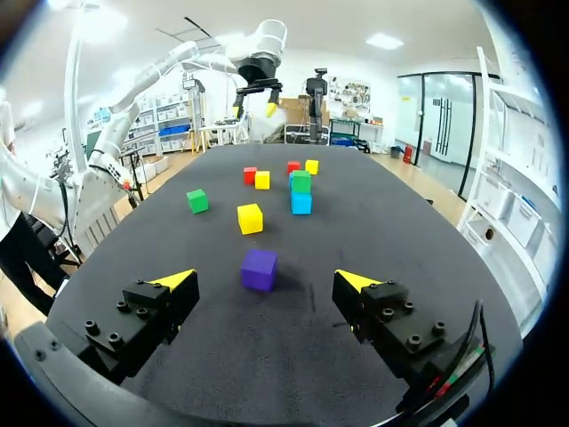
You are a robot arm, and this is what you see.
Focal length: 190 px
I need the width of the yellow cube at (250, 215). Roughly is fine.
3 centimeters
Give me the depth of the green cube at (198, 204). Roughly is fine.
31 centimeters
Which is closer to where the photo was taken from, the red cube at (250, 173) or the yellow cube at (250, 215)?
The yellow cube
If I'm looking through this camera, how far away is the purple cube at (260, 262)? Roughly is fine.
17 centimeters
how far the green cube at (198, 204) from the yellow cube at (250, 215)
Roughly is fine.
11 centimeters
